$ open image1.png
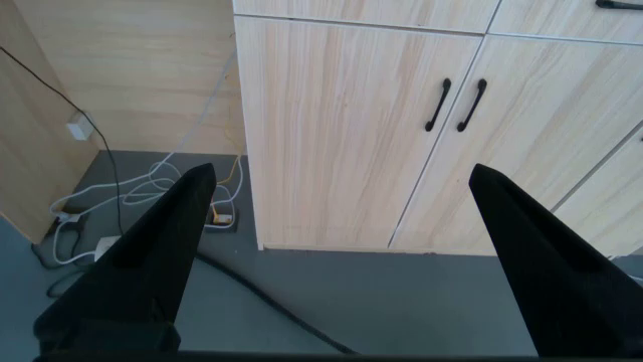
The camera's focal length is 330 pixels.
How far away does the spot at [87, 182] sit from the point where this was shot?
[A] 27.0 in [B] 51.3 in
[B] 51.3 in

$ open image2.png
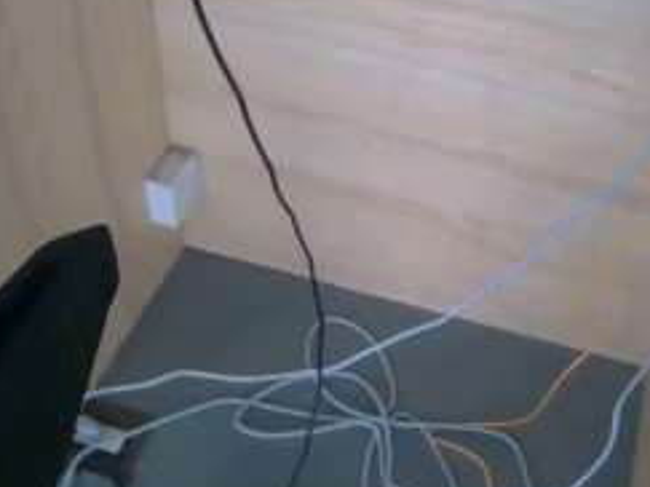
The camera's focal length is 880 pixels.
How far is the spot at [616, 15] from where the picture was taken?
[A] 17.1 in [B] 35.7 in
[B] 35.7 in

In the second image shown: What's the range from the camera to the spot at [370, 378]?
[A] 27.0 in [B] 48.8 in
[B] 48.8 in

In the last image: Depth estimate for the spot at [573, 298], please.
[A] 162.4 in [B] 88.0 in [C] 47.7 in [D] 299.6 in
[C] 47.7 in

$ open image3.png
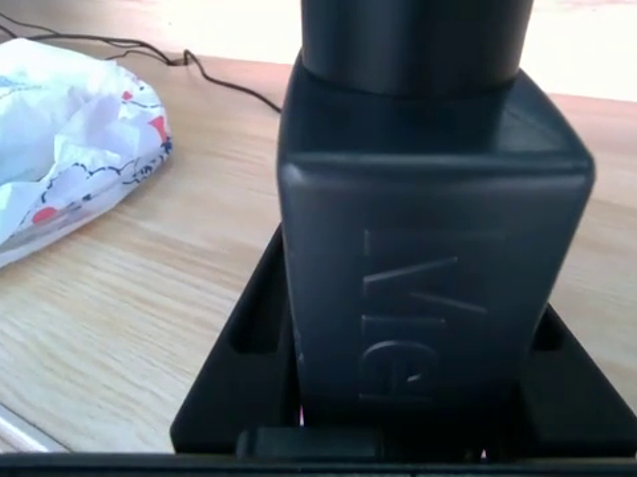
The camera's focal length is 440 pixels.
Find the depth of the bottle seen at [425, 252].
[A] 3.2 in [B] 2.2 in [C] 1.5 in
[B] 2.2 in

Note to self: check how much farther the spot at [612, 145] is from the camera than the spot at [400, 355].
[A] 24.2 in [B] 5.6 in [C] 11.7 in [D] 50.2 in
[C] 11.7 in

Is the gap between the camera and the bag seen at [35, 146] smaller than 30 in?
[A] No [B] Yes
[B] Yes

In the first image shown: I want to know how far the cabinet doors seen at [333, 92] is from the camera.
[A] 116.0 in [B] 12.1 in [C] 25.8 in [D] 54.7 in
[C] 25.8 in

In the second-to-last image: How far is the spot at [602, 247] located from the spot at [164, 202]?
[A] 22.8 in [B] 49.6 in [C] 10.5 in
[A] 22.8 in

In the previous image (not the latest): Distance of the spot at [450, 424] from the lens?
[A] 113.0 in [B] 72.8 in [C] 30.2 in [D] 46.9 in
[D] 46.9 in

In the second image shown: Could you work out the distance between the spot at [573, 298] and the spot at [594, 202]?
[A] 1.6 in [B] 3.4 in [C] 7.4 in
[C] 7.4 in

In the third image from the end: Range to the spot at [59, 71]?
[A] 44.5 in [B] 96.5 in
[A] 44.5 in

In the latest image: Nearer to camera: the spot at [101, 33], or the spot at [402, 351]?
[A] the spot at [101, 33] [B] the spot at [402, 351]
[B] the spot at [402, 351]

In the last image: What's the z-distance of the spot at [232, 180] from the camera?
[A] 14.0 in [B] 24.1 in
[A] 14.0 in

